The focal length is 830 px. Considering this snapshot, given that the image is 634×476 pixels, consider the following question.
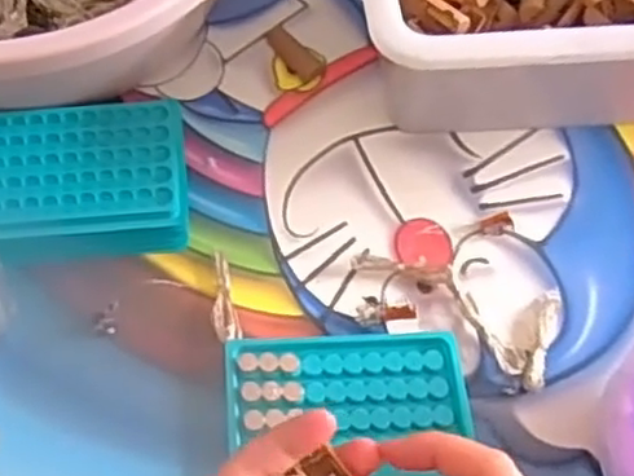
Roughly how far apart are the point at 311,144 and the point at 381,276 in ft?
0.340

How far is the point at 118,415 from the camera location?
474mm

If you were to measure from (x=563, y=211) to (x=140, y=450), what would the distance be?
303 mm

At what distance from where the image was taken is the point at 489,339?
50.6cm

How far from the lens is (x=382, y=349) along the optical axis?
1.620ft

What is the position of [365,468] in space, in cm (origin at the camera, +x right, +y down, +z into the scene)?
(1.8, 9.1, 34.3)

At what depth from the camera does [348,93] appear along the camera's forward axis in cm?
57.6

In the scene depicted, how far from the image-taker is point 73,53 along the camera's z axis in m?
0.456

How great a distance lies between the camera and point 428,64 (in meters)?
0.450

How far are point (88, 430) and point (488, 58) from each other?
304 mm

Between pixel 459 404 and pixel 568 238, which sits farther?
pixel 568 238

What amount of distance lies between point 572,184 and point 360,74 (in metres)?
0.156

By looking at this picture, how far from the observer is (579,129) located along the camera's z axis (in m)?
0.585

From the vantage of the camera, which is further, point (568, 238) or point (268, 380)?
point (568, 238)

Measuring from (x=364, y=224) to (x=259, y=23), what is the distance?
0.175 meters

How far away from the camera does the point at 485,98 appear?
0.569 meters

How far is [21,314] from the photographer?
47.2 centimetres

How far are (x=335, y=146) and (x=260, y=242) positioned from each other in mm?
88

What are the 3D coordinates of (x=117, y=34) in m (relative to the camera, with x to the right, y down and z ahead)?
(-0.114, -0.116, 0.455)

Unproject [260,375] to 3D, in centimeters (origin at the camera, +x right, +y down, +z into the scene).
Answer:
(-3.3, 7.7, 47.4)

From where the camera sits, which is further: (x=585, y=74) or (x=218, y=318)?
(x=585, y=74)
